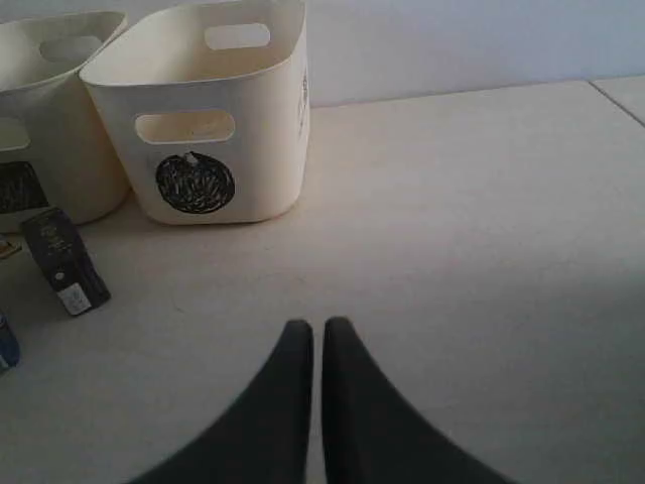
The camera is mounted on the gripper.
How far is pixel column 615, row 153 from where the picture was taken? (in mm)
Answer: About 511 mm.
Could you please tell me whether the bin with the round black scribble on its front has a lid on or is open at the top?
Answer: It is open at the top, with no lid on it.
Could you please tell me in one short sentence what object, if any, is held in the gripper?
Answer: The gripper isn't holding any object.
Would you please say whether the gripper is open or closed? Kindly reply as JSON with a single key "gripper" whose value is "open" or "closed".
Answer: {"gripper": "closed"}
